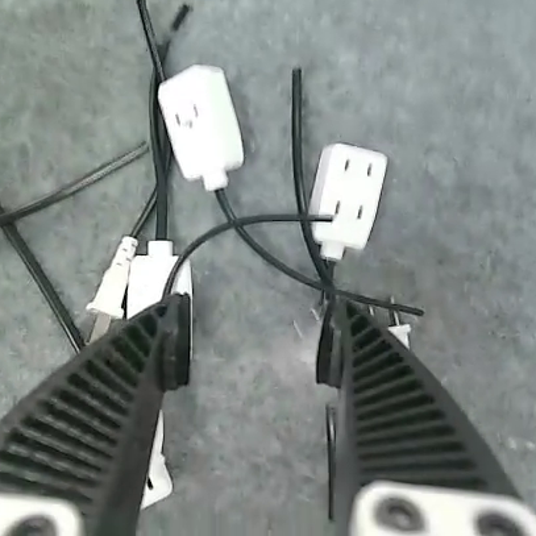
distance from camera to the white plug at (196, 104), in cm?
28.1 cm
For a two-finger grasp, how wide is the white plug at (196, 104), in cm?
3.4 cm
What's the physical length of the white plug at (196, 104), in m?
0.058 m
